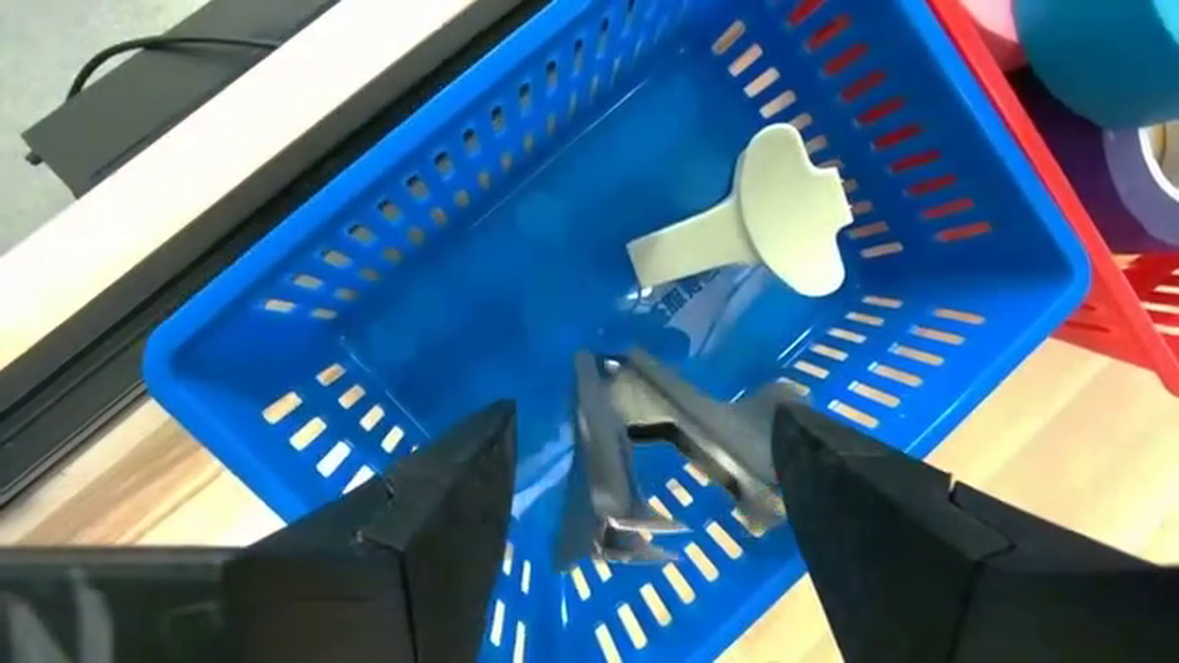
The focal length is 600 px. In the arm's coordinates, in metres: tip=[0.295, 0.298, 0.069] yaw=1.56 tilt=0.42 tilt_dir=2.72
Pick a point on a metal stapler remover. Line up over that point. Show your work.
Metal stapler remover: at (691, 433)
Spot straight below the gripper: (635, 433)
Error right in the picture ≈ 0.010 m
Error up in the picture ≈ 0.001 m
Picture right, in the arm's axes = (cos(yaw), sin(yaw)) = (cos(1.56), sin(1.56)) = (0.011, 1.000)
Picture up, in the arm's axes = (-sin(yaw), cos(yaw)) = (-1.000, 0.011)
Move = error right × picture right + error up × picture up = 0.010 × (0.011, 1.000) + 0.001 × (-1.000, 0.011) = (-0.001, 0.010) m
Goal = tip + move = (0.295, 0.298) + (-0.001, 0.010) = (0.294, 0.308) m
Length of the move = √((-0.001)² + 0.010²) = 0.010 m
Lined up before moving (within 0.02 m)? 0.010 < 0.02, so yes
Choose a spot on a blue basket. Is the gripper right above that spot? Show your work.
Blue basket: at (277, 369)
Spot straight below the gripper: (635, 433)
Error right in the picture ≈ -0.070 m
Error up in the picture ≈ 0.013 m
Picture right, in the arm's axes = (cos(yaw), sin(yaw)) = (cos(1.56), sin(1.56)) = (0.011, 1.000)
Picture up, in the arm's axes = (-sin(yaw), cos(yaw)) = (-1.000, 0.011)
Move = error right × picture right + error up × picture up = -0.070 × (0.011, 1.000) + 0.013 × (-1.000, 0.011) = (-0.014, -0.070) m
Goal = tip + move = (0.295, 0.298) + (-0.014, -0.070) = (0.281, 0.228) m
Length of the move = √((-0.014)² + (-0.070)²) = 0.071 m
Lined up (within 0.02 m)? 0.071 ≥ 0.02, so no
